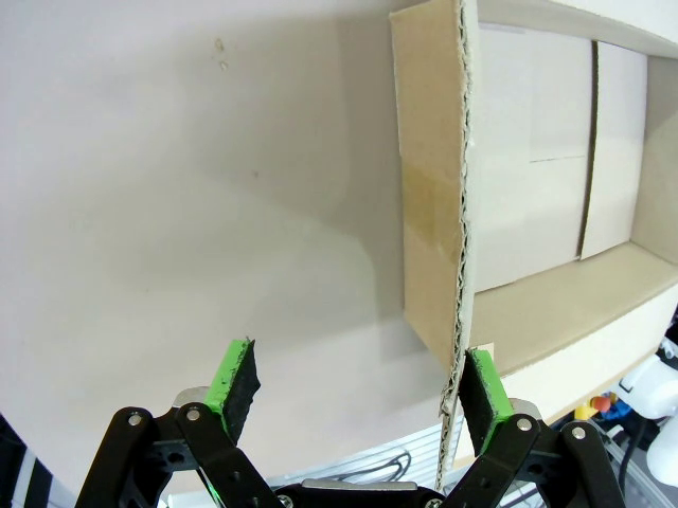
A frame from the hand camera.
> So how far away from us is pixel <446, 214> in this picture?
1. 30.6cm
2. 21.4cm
2. 21.4cm
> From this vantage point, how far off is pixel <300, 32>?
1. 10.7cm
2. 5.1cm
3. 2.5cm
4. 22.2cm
4. 22.2cm
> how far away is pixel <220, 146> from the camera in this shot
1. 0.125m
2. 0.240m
2. 0.240m
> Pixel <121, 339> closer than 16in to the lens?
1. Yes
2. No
1. Yes
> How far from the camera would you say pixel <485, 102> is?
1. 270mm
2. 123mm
1. 270mm
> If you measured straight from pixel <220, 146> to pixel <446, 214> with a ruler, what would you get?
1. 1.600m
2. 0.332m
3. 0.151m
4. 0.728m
3. 0.151m
